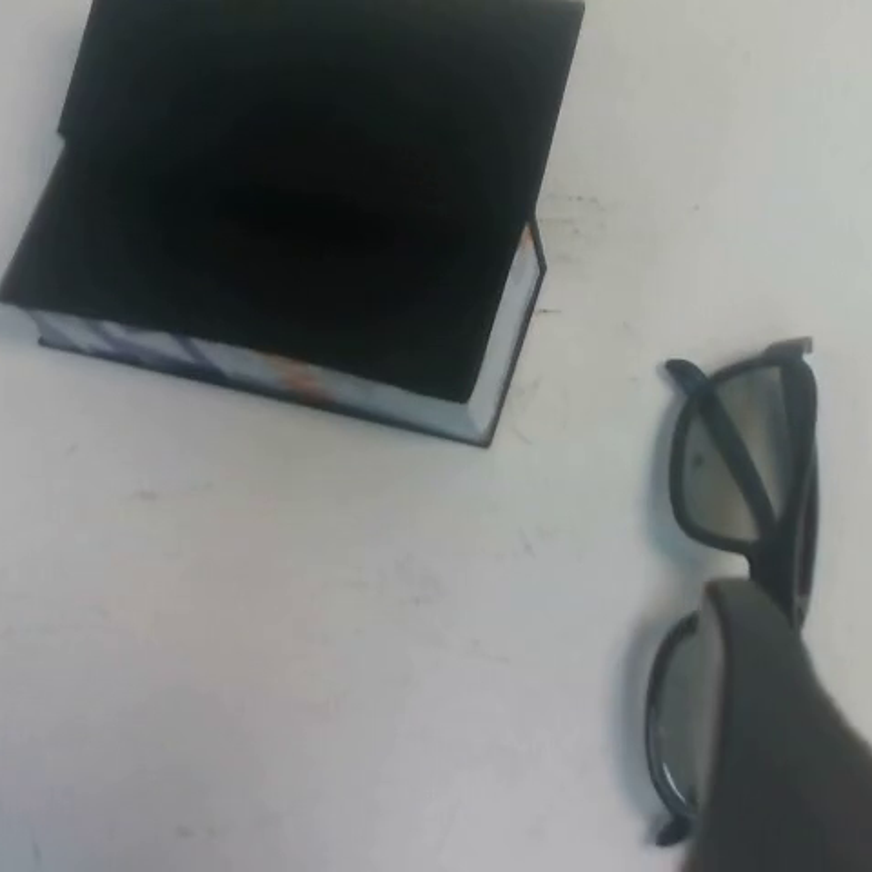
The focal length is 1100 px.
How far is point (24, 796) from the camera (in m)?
0.348
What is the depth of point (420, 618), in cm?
34.3
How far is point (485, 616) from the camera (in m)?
0.339
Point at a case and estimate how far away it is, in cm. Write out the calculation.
Position in the image: (291, 202)
Edge pixels: (62, 116), (536, 225)
Apparent size = sqrt((536 - 62)**2 + (225 - 116)**2) = 486 px
Physical size ~ 16.1 cm
Distance from the camera = focal length * physical size / apparent size = 1100 * 16.1 / 486 = 36.4 cm
